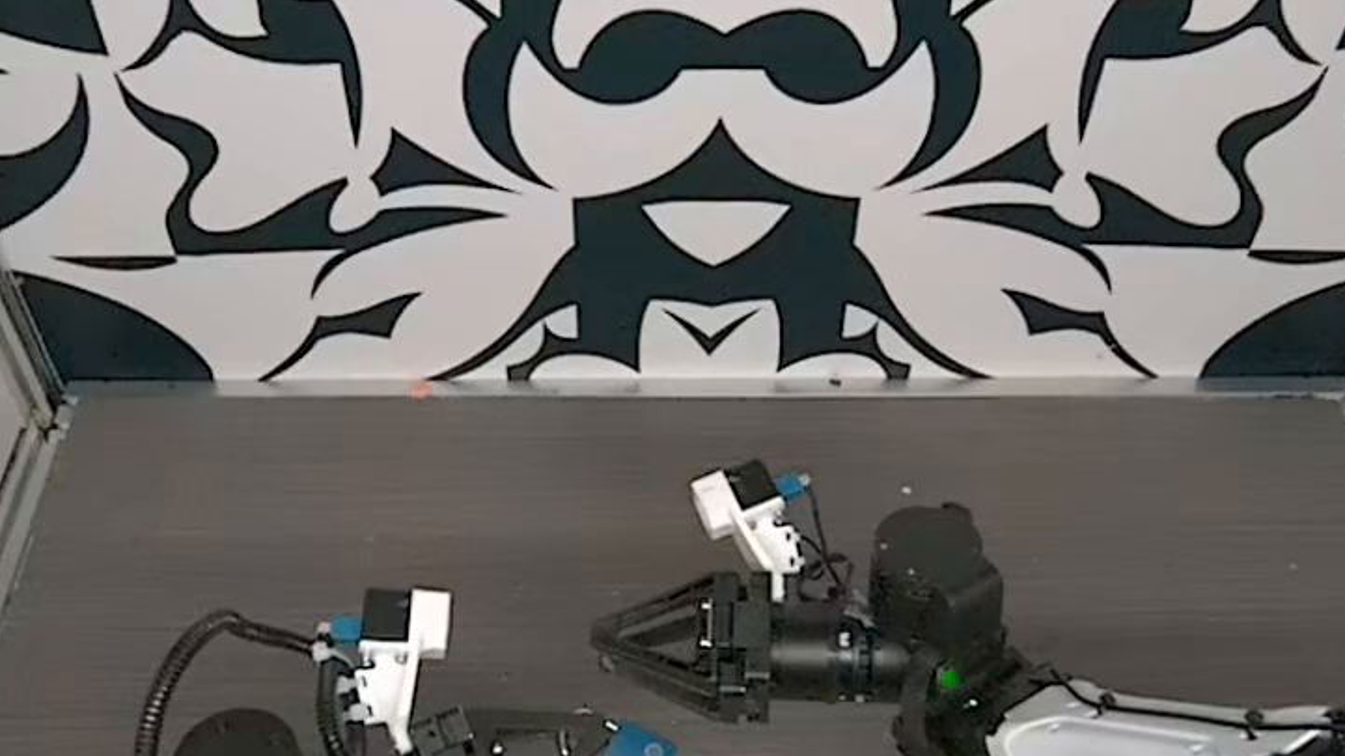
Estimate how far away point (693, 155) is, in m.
1.114
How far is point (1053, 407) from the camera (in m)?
1.259
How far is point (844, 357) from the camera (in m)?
1.264
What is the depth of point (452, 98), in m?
1.073
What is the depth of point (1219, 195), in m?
1.150
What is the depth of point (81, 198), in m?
1.125
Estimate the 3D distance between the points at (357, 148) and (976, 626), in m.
0.638
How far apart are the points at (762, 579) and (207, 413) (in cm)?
68.5
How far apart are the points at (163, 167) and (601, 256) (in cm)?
35.4
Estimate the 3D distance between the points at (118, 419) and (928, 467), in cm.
71.4
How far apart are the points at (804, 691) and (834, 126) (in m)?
0.503
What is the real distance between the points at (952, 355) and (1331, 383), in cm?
35.0
